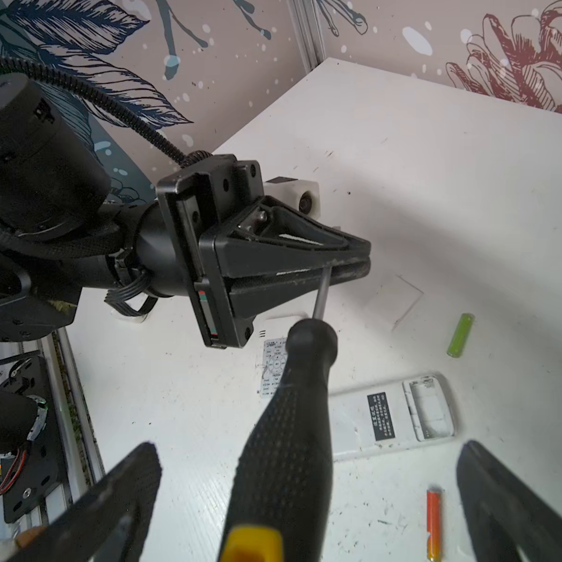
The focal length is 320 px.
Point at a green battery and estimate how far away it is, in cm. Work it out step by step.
Location: (462, 332)
Edges: (452, 357), (468, 313)
Apparent size = √((468 − 452)² + (357 − 313)²) = 47 px
True size ≈ 4.5 cm
Depth = focal length × true size ÷ apparent size = 320 × 4.5 ÷ 47 = 30.6 cm
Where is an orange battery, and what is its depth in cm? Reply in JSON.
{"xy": [433, 494], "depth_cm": 25.4}
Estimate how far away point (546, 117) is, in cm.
43.0
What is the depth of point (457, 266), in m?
0.357
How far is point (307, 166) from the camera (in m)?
0.527
